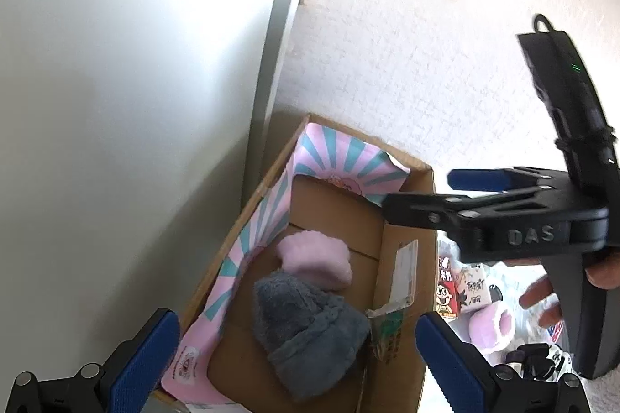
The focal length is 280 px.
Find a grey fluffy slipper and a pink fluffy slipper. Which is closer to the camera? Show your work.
Grey fluffy slipper: pixel (310, 341), depth ~ 22.4 cm
Pink fluffy slipper: pixel (315, 260), depth ~ 29.8 cm
Compare the depths: 22.4 < 29.8
Closer to the camera: grey fluffy slipper
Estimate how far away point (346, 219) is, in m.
0.37
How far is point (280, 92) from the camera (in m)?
0.31
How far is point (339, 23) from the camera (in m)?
0.22
